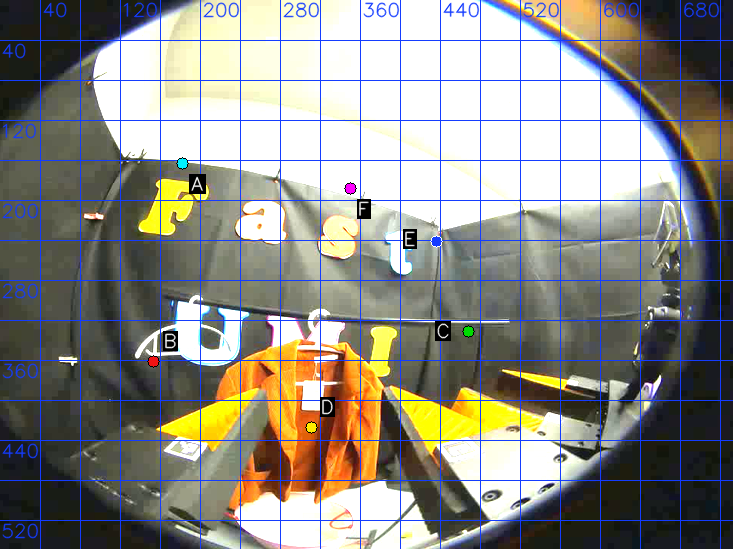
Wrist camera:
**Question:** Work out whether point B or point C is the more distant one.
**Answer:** Point C.

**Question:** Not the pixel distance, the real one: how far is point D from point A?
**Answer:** 153.1 cm.

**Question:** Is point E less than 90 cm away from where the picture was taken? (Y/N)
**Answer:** N.

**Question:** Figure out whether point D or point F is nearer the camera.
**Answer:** Point D.

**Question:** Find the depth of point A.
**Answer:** 94.7 cm.

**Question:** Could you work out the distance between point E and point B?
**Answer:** 172.5 cm.

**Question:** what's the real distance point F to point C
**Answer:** 112.8 cm.

